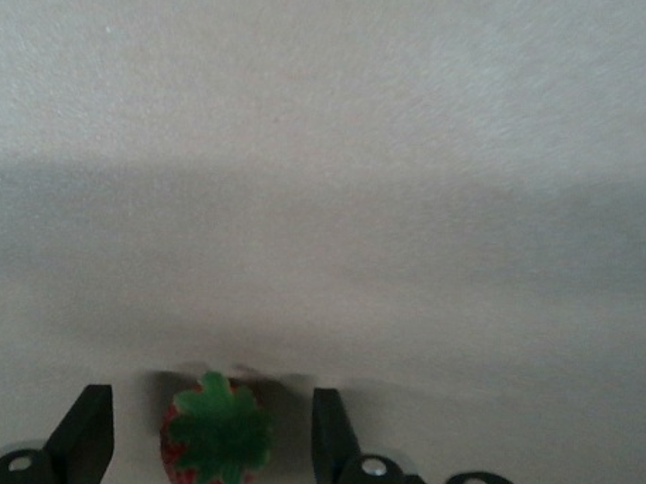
width (the strawberry) - 0.03 meters
